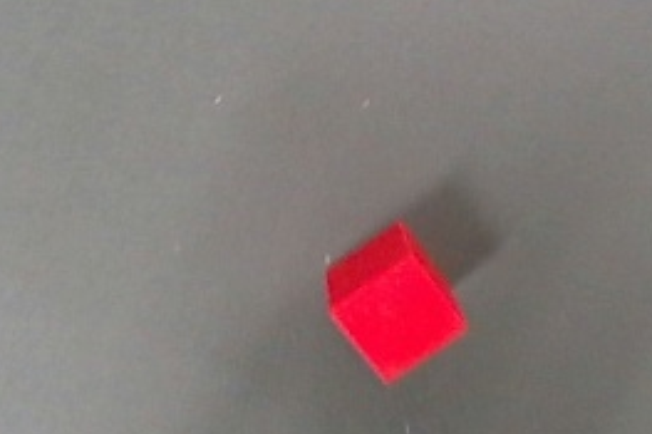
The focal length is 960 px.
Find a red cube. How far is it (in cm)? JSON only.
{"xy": [392, 303], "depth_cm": 31.8}
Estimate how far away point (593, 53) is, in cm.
34.0
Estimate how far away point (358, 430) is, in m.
0.37
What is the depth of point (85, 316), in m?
0.34
